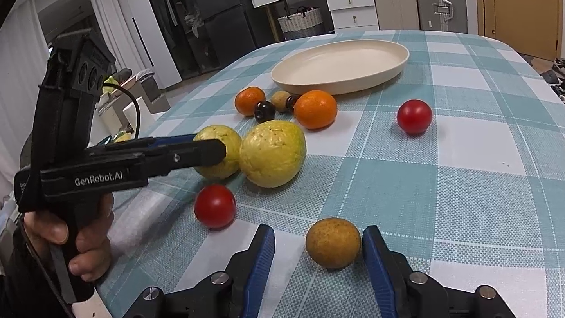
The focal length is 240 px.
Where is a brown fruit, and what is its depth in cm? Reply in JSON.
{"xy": [333, 241], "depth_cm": 10.8}
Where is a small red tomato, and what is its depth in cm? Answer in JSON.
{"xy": [215, 204], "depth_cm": 15.3}
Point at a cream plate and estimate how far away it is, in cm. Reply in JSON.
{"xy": [346, 66], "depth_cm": 34.3}
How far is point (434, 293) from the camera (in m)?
0.06
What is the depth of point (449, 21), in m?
1.22
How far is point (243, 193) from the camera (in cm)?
18.9
